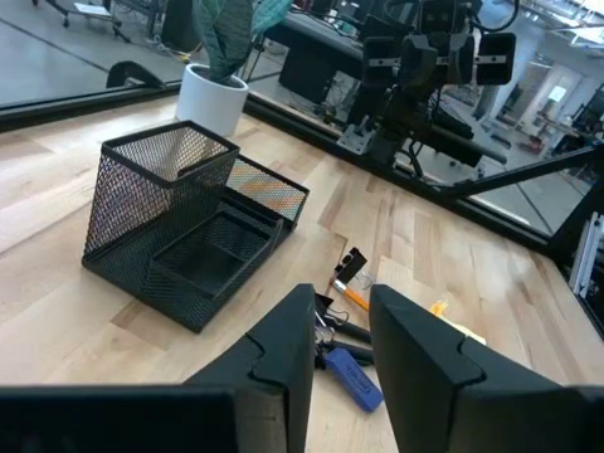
Prompt: I wonder which is closer to the gripper fingertips, the organizer @ [195, 212] or the small blue eraser.
Response: small blue eraser

